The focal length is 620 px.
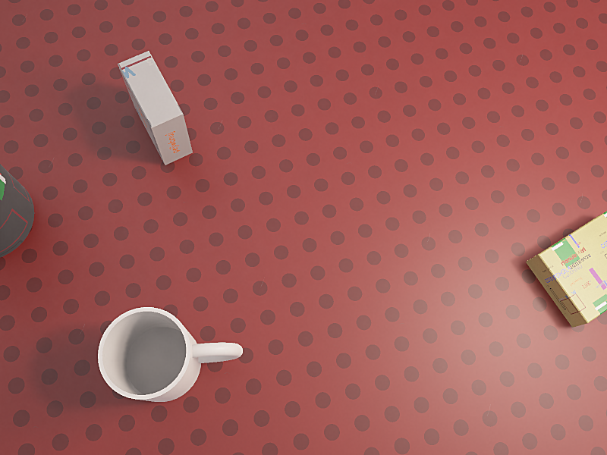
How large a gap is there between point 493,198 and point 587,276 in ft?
0.359

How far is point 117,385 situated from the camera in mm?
439

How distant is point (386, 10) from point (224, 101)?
0.198 m

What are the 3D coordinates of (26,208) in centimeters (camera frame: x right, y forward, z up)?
(-23.8, 53.1, 1.7)

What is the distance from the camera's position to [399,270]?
0.563 meters

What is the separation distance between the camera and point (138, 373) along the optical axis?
51.7cm

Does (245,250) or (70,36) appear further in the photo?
(70,36)

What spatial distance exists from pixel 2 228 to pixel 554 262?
47.0cm

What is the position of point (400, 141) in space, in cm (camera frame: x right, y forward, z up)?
(9.5, 60.1, 8.4)

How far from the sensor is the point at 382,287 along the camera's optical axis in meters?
0.557

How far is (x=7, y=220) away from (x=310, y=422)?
0.300m

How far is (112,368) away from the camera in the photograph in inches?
18.22

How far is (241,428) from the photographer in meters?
0.513

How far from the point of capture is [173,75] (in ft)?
1.984

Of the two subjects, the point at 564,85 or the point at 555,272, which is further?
the point at 564,85

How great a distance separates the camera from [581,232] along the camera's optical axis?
0.556m

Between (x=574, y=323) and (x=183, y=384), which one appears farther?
(x=574, y=323)
